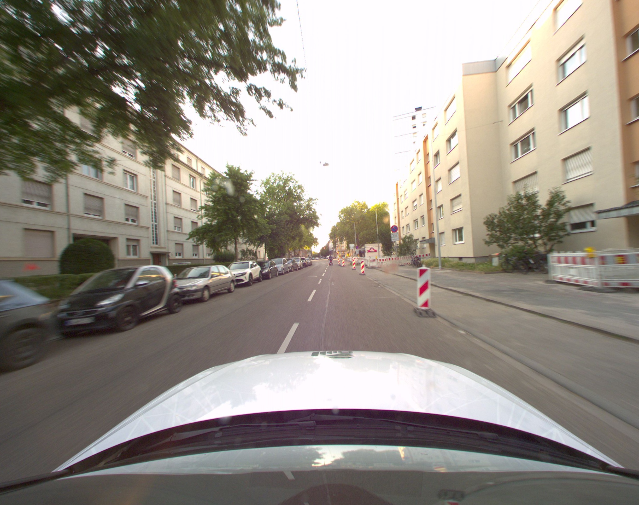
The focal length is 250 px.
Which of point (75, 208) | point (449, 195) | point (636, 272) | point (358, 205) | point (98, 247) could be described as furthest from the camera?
point (358, 205)

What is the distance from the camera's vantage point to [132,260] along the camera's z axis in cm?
2311

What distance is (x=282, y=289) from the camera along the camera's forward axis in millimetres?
12156

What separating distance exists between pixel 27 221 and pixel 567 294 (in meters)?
25.9

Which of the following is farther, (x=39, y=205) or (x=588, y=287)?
(x=39, y=205)

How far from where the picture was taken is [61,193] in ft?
57.9

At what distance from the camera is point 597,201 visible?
1181cm

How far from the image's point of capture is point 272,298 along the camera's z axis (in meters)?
9.39

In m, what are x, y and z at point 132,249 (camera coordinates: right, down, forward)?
(-17.20, -0.22, 24.02)

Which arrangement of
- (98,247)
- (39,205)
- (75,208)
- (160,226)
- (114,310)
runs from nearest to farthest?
(114,310)
(98,247)
(39,205)
(75,208)
(160,226)

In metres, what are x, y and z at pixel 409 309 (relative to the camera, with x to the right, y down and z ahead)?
(2.56, 1.58, 7.04)

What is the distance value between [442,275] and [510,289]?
6113mm

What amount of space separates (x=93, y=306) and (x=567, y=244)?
2049cm

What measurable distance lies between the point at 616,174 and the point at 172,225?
35.0 meters

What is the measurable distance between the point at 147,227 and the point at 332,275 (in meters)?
18.7

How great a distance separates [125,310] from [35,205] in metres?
16.9

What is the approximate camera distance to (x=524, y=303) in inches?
247

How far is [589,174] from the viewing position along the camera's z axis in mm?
12098

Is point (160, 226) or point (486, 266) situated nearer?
point (486, 266)

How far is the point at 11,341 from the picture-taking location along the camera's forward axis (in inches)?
156

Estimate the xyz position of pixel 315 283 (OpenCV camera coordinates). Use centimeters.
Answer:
(-22, 178, 1487)

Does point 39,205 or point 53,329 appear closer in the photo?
point 53,329

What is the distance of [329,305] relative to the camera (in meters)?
7.95
